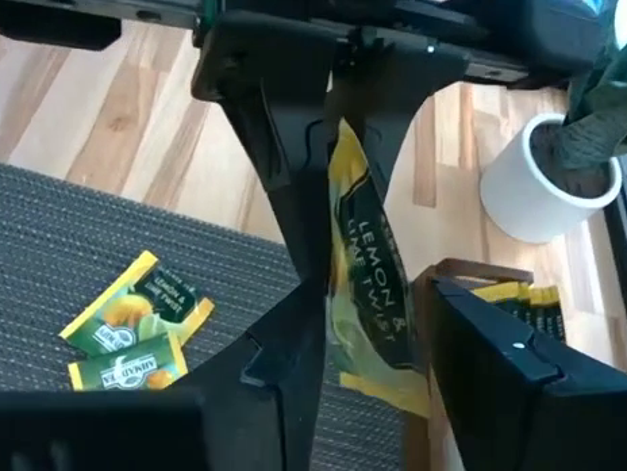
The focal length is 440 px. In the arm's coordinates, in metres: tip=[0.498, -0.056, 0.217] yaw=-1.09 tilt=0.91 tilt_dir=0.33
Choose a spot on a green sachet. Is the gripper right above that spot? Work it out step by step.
Green sachet: at (145, 367)
Spot straight below the gripper: (383, 300)
Gap right in the picture ≈ -0.102 m
Gap up in the picture ≈ 0.025 m (as if seen from straight overhead; perspective puts the point's pixel below the landing spot)
Picture right, in the arm's axes = (cos(yaw), sin(yaw)) = (cos(-1.09), sin(-1.09)) = (0.462, -0.887)
Picture up, in the arm's axes = (-sin(yaw), cos(yaw)) = (0.887, 0.462)
Move = gap right · picture right + gap up · picture up = -0.102 · (0.462, -0.887) + 0.025 · (0.887, 0.462) = (-0.025, 0.102) m
New position = tip + move = (0.498, -0.056) + (-0.025, 0.102) = (0.473, 0.046) m
Length of the move = √((-0.025)² + 0.102²) = 0.105 m
Lined up (within 0.02 m)? 0.105 ≥ 0.02, so no
